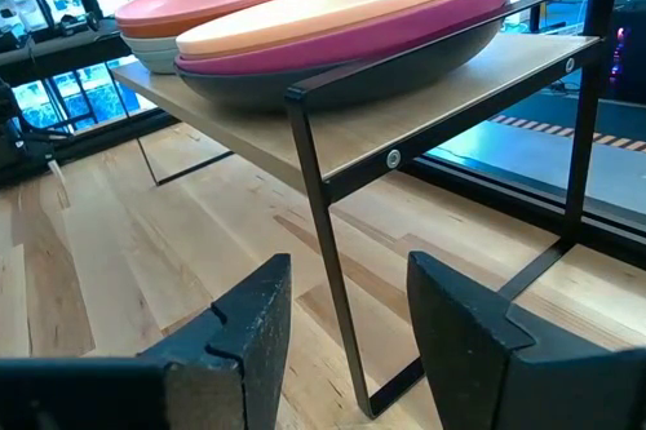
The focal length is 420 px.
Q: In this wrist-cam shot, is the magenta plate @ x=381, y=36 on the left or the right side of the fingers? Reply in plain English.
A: With respect to the fingers, the magenta plate @ x=381, y=36 is located on the right.
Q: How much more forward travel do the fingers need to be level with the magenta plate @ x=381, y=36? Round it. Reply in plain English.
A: For the fingertips to be even with the magenta plate @ x=381, y=36, the arm must advance 9cm.
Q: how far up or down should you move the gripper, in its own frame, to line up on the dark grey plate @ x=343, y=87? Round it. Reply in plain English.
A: The TCP, moving up or down in the tool frame to center on the dark grey plate @ x=343, y=87, needs to go 4cm up.
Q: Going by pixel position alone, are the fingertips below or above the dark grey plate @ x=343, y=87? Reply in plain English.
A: The fingertips appear below the dark grey plate @ x=343, y=87 in the image.
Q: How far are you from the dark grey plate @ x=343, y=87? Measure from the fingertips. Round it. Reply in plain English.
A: From the fingertips, the distance to the dark grey plate @ x=343, y=87 comes to 8cm.
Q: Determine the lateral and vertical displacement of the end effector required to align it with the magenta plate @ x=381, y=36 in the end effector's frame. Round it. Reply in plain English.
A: Aligning the claw with the magenta plate @ x=381, y=36 in gripper coordinates takes 2cm right and 6cm up.
